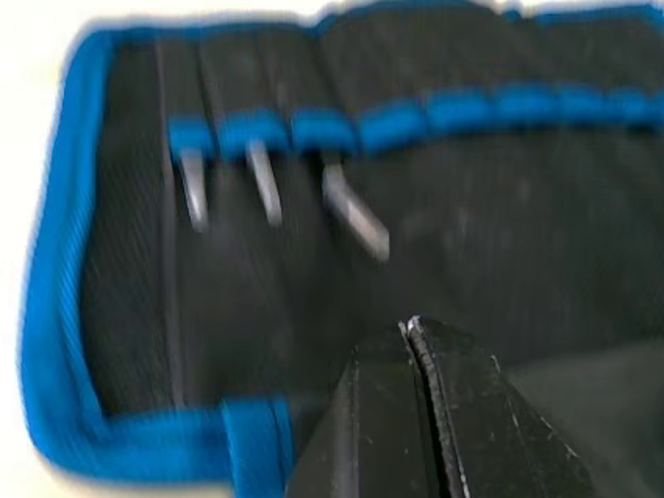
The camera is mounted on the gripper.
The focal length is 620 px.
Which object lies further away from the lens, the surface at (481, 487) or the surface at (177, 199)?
surface at (177, 199)
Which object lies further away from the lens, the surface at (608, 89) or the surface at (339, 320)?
surface at (608, 89)
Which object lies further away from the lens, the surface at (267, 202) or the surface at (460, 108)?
surface at (460, 108)
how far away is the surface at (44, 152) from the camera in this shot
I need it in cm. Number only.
16.3
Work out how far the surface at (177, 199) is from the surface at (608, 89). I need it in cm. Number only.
14.1
